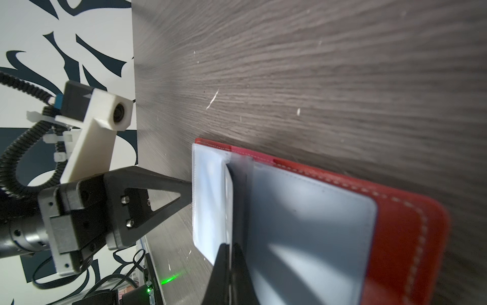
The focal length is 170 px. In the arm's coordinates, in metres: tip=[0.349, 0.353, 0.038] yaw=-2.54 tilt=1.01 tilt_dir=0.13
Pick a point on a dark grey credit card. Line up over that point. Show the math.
Dark grey credit card: pixel (237, 206)
Spot straight below the gripper: (256, 242)
Gap right in the image ≈ -0.016 m
Gap up in the image ≈ 0.017 m
Image right, in the arm's axes = (cos(yaw), sin(yaw)) = (cos(-2.54), sin(-2.54)) = (-0.824, -0.566)
Image up, in the arm's axes = (-sin(yaw), cos(yaw)) = (0.566, -0.824)
Move = gap right · image right + gap up · image up = -0.016 · (-0.824, -0.566) + 0.017 · (0.566, -0.824) = (0.023, -0.005) m
Target = tip + move = (0.349, 0.353) + (0.023, -0.005) = (0.372, 0.348) m
Length of the move = √(0.023² + (-0.005)²) = 0.024 m
Lined up to begin with (within 0.02 m)? 0.024 ≥ 0.02, so no
